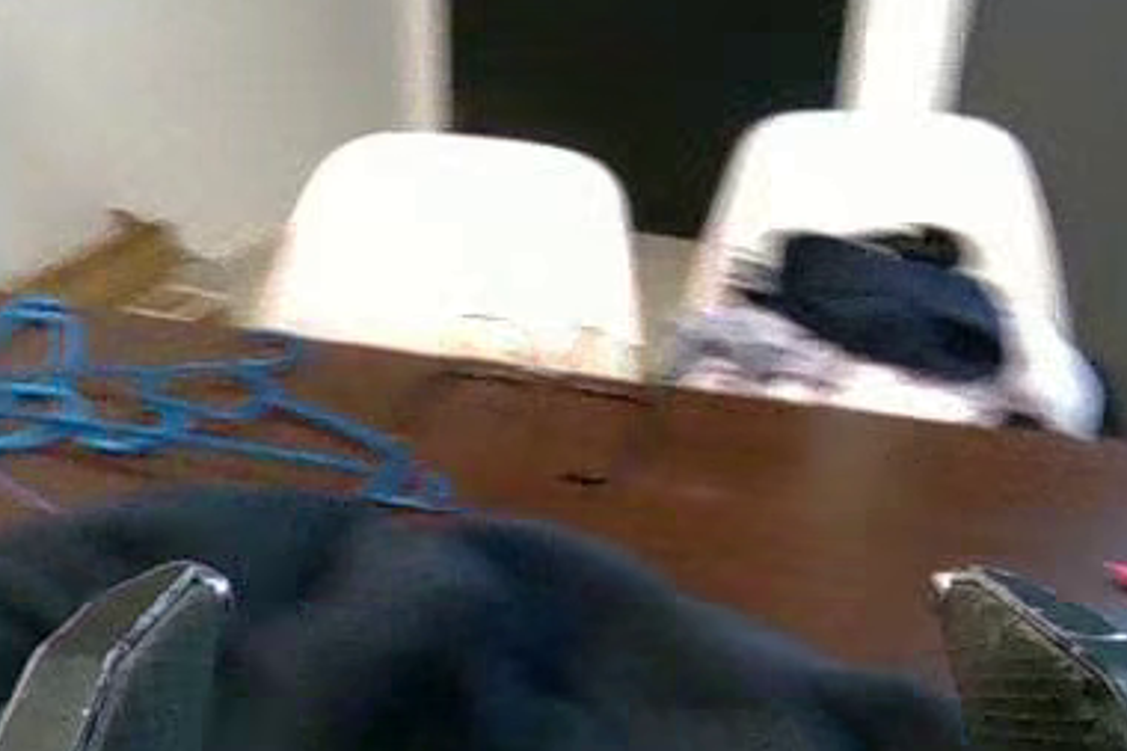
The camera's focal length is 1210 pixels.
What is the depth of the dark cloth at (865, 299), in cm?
95.9
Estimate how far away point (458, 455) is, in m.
0.680
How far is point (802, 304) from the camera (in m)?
0.992
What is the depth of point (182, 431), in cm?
70.9
